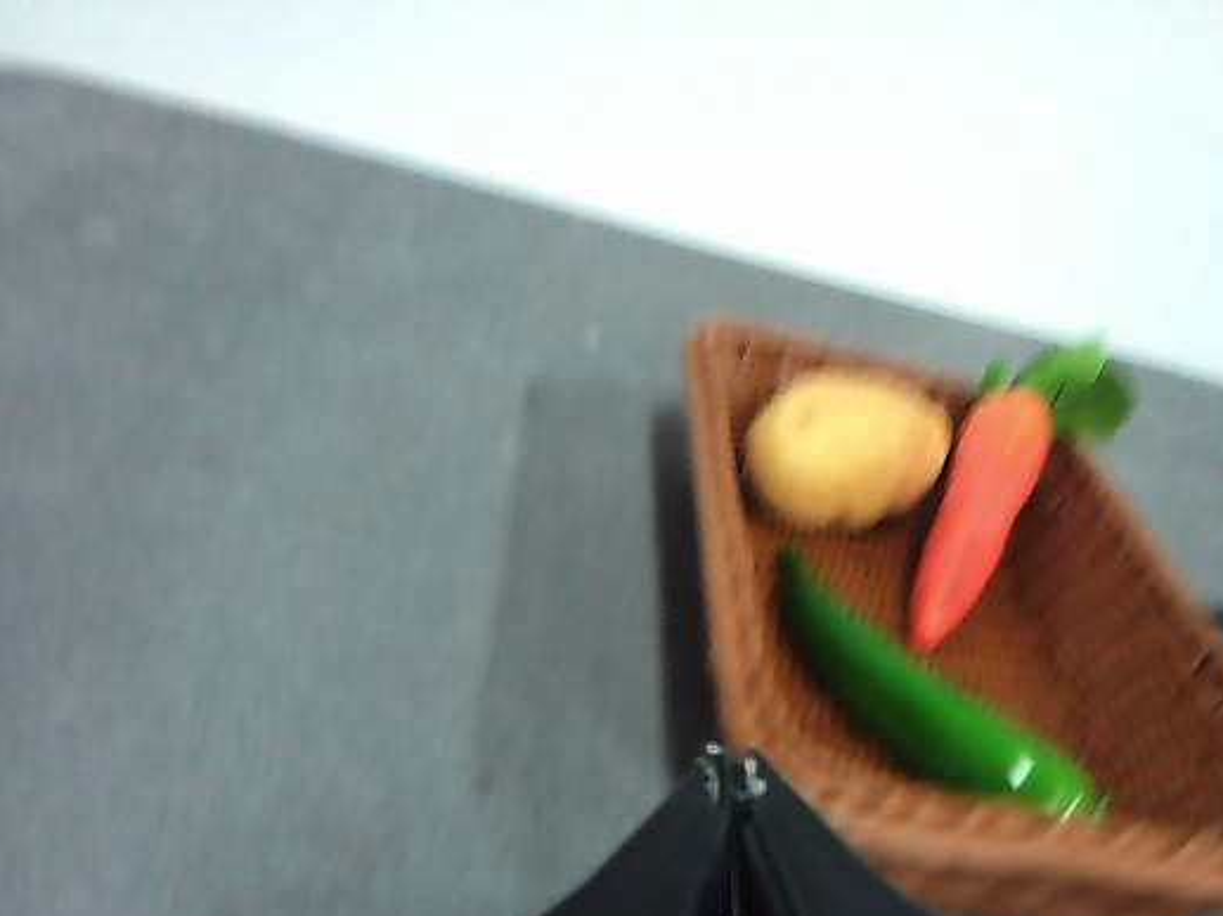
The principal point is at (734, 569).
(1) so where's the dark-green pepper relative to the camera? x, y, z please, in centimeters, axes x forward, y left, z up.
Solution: [33.9, -6.5, -5.2]
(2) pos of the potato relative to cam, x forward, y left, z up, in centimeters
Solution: [43.5, -4.5, 4.9]
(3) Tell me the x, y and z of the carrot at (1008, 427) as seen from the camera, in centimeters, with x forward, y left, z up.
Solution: [47.8, -12.2, 6.3]
